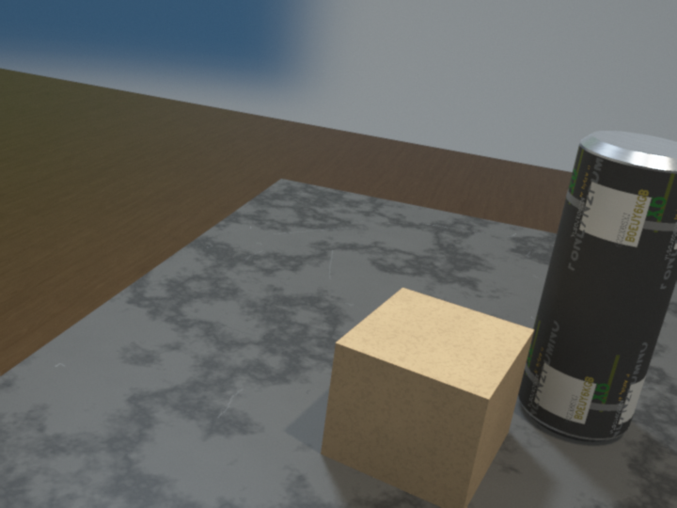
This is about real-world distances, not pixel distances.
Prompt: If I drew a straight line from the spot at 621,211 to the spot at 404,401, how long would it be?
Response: roughly 11.5cm

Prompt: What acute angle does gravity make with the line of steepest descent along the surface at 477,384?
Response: roughly 90 degrees

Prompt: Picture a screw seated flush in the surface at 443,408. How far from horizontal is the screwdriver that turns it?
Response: roughly 0 degrees

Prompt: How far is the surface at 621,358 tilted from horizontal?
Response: roughly 90 degrees

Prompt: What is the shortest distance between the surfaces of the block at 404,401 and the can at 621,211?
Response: roughly 1.4cm

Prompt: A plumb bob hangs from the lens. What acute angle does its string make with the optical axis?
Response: roughly 68 degrees

